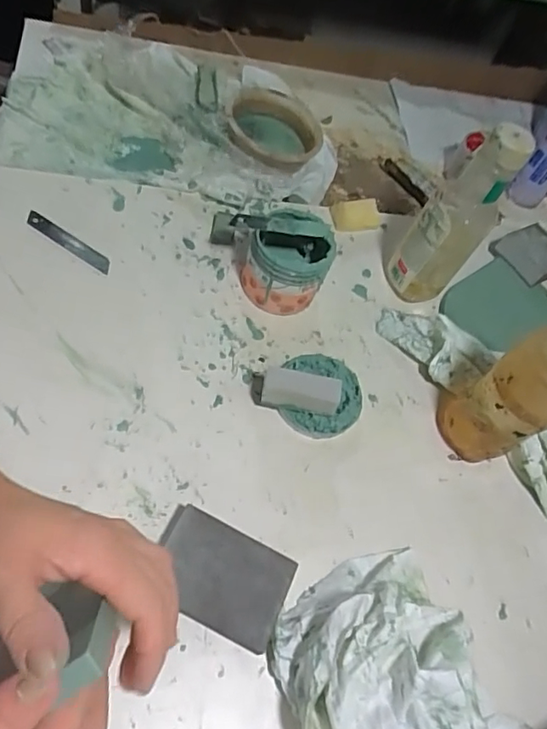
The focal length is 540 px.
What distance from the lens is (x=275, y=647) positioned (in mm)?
396

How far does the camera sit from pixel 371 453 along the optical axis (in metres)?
0.51

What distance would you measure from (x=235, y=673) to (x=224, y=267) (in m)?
0.38

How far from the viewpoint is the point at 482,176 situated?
1.611 ft

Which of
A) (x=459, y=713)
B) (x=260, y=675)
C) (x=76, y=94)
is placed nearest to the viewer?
(x=459, y=713)

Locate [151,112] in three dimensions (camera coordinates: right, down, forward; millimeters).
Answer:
(-149, -307, 664)

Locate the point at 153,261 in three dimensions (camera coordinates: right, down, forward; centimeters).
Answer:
(-12.3, -10.6, 55.8)

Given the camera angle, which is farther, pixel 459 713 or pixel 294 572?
pixel 294 572

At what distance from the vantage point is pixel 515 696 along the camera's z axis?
0.44m

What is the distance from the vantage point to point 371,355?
0.57m

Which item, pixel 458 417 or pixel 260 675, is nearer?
pixel 260 675

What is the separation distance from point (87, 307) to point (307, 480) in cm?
25.8

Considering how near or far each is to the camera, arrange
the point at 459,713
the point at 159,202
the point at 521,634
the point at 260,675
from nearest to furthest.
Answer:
1. the point at 459,713
2. the point at 260,675
3. the point at 521,634
4. the point at 159,202

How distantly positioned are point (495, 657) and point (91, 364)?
42.3 centimetres

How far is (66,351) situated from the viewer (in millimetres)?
487

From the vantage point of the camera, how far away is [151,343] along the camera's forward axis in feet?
1.66

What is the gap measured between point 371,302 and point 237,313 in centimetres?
15.4

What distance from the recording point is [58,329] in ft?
1.62

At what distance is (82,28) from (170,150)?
23.5cm

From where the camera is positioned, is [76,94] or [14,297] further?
[76,94]

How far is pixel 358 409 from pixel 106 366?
0.23 meters

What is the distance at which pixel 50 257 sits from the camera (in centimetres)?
53.4

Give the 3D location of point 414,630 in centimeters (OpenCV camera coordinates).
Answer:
(10.6, 19.9, 40.9)
